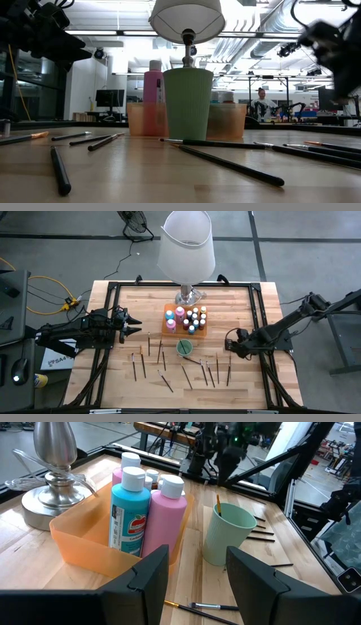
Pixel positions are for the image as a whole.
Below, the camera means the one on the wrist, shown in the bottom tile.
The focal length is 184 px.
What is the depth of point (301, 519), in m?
0.776
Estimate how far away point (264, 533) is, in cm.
52.5
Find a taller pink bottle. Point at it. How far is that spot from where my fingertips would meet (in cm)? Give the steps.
Where the fingertips would meet: pixel (198, 556), depth ≈ 11.0 cm
Taller pink bottle: pixel (167, 514), depth ≈ 23.2 cm
Forward = object depth - fingertip depth = 23.2 - 11.0 = 12.2 cm
Right of the fingertips ≈ -2.8 cm
Down from the fingertips ≈ -3.2 cm
Distance = √(forward² + right² + down²) = √(12.2² + (-2.8)² + (-3.2)²) = 12.9 cm
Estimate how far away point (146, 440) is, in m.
1.691
